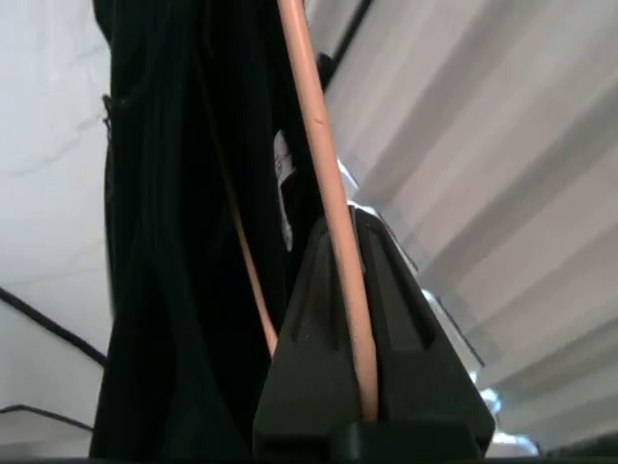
distance from camera to the spot at pixel (84,259)	1.1 m
sensor-to-spot at pixel (501,54) distance	1.2 m
camera depth of the spot at pixel (500,193)	1.3 m
